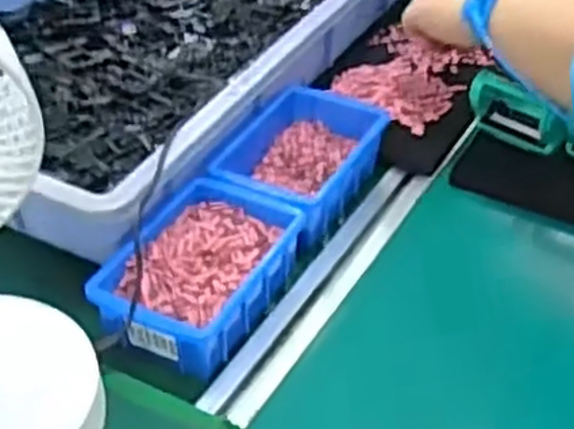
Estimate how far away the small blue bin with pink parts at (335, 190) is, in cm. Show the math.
Edge pixels: (208, 167), (388, 120)
True span ≈ 15.4 cm
Span in pixels = √((388 − 208)² + (167 − 120)²) = 186 px
Focal length ≈ 880 px
Distance = focal length × true span / span in pixels = 880 × 15.4 / 186 = 72.9 cm
